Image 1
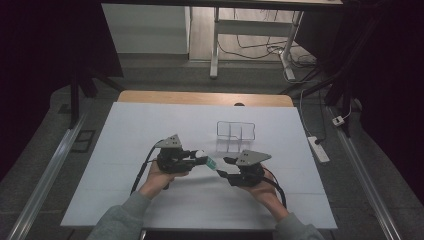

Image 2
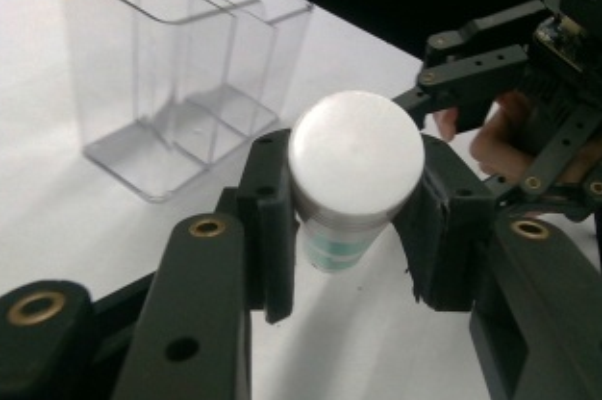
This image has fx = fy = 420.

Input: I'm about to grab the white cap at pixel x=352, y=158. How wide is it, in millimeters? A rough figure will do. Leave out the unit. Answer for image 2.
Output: 30
